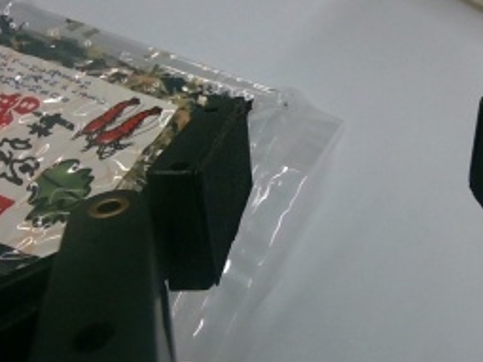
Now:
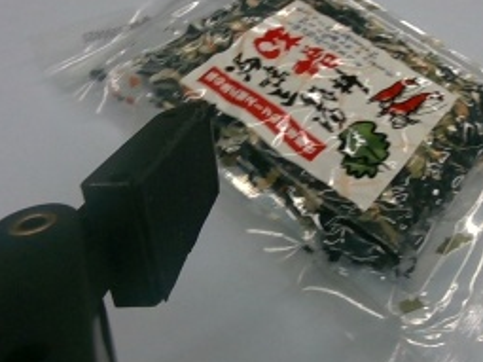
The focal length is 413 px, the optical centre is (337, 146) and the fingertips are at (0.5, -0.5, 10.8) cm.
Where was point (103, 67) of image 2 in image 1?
out of view
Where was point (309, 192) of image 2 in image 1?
out of view
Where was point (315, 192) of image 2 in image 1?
out of view
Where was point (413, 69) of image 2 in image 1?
[133, 89]
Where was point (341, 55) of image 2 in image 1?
[44, 95]
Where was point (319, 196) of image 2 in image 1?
out of view
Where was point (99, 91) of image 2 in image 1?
out of view
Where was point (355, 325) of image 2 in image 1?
out of view
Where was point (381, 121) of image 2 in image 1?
[86, 155]
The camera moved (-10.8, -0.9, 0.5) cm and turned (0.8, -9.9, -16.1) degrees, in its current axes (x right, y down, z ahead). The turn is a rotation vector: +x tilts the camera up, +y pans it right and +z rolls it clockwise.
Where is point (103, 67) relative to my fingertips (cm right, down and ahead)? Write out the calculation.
In image 1: out of view, so can't triangulate
Depth by eye ~ 21.5 cm
Right of the camera = (x - centre x) * depth / focal length = (103 - 337) * 21.5 / 413 = -12.2 cm
Down from the camera = (y - centre y) * depth / focal length = (67 - 146) * 21.5 / 413 = -4.1 cm
Offset = (right, down, depth) - fingertips = (-12.2, -4.1, 21.5) - (0.5, -0.5, 10.8) = (-12.7, -3.6, 10.7) cm
Between the fingers? no
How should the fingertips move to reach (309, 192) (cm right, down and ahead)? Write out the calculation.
In image 1: out of view, so can't triangulate
Depth by eye ~ 18.3 cm
Right of the camera = (x - centre x) * depth / focal length = (309 - 337) * 18.3 / 413 = -1.2 cm
Down from the camera = (y - centre y) * depth / focal length = (192 - 146) * 18.3 / 413 = 2.0 cm
Offset = (right, down, depth) - fingertips = (-1.2, 2.0, 18.3) - (0.5, -0.5, 10.8) = (-1.7, 2.5, 7.5) cm
Between the fingers? no
